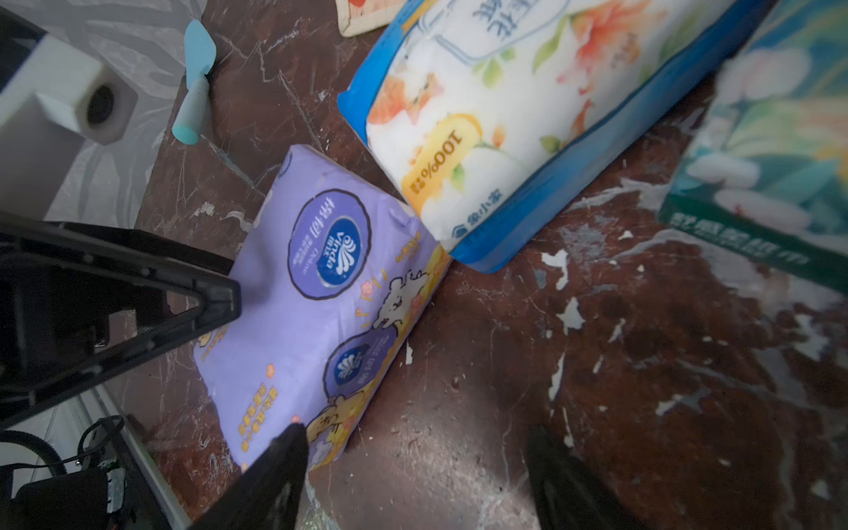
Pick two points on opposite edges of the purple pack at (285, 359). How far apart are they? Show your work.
True size ≈ 13.1 cm
Edges: (233, 457), (378, 189)
Apparent size = √((378 - 233)² + (457 - 189)²) = 305 px
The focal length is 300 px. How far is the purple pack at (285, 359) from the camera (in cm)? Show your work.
Distance = focal length × true size / apparent size = 300 × 13.1 / 305 = 12.9 cm
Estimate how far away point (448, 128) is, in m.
0.094
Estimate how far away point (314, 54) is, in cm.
27.6
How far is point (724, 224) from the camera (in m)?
0.090
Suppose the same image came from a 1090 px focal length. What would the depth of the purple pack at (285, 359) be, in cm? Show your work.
Distance = focal length × true size / apparent size = 1090 × 13.1 / 305 = 46.8 cm
